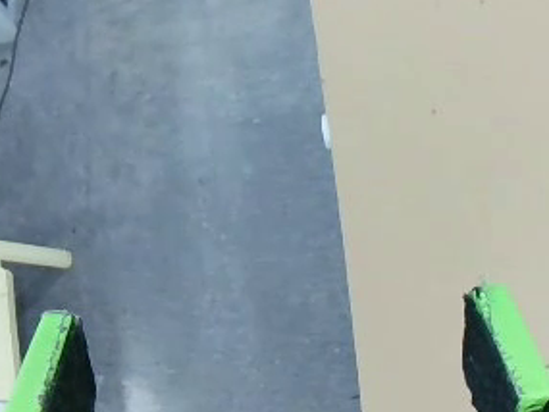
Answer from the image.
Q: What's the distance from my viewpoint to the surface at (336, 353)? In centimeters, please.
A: 132
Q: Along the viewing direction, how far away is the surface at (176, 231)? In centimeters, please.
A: 145
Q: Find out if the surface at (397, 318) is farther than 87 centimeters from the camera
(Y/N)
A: N.
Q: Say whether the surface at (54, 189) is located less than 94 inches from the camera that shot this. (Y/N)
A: Y.
